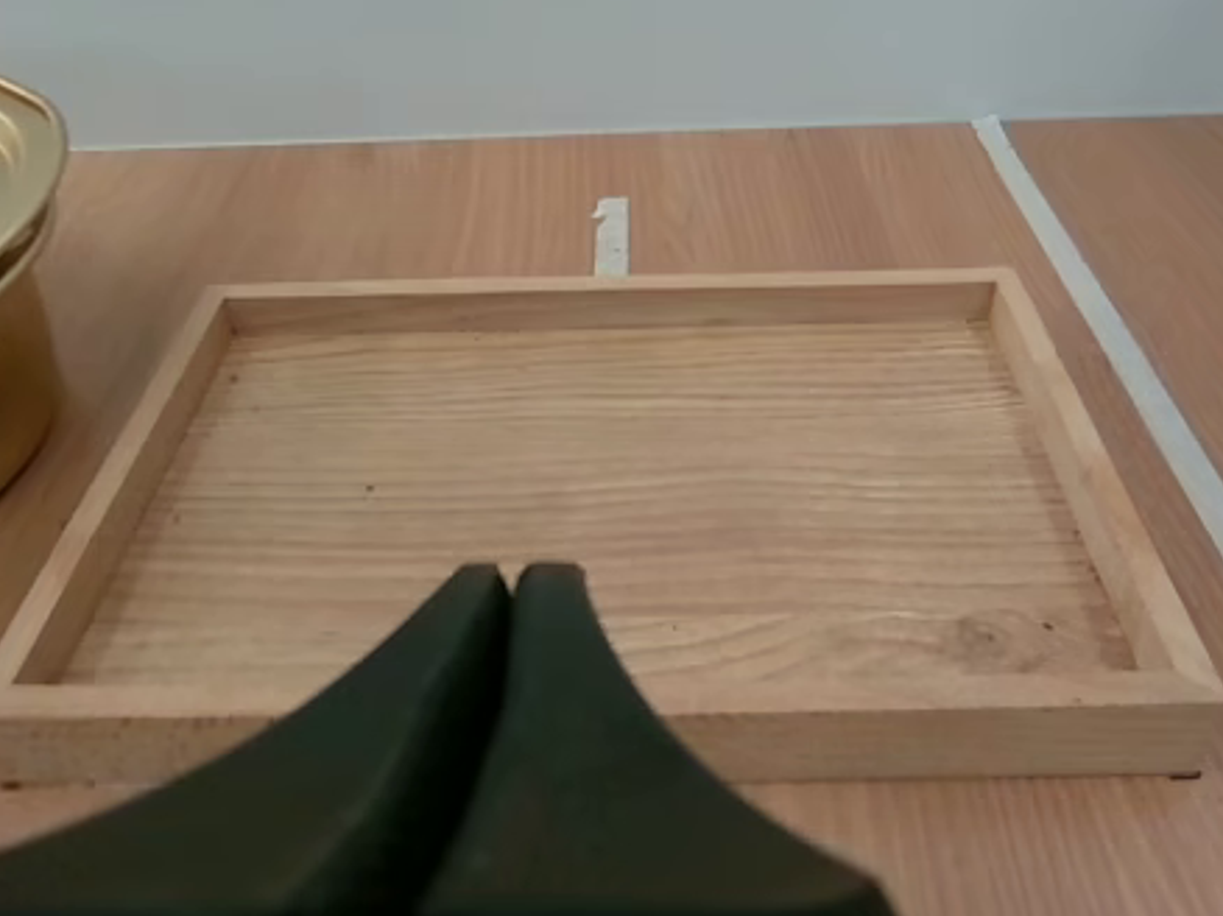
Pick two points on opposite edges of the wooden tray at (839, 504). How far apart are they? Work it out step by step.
Physical size ≈ 25.8 cm
Edge pixels: (62, 539), (1137, 520)
Size in pixels = √((1137 - 62)² + (539 - 520)²) = 1075 px
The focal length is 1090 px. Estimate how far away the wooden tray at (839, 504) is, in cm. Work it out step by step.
Distance = focal length · physical size / size in pixels = 1090 · 25.8 / 1075 = 26.2 cm
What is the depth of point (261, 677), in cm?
24.7
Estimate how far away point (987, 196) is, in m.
0.424
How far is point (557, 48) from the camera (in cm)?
45.8
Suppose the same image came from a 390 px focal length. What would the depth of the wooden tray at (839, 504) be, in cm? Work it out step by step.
Distance = focal length · physical size / size in pixels = 390 · 25.8 / 1075 = 9.4 cm
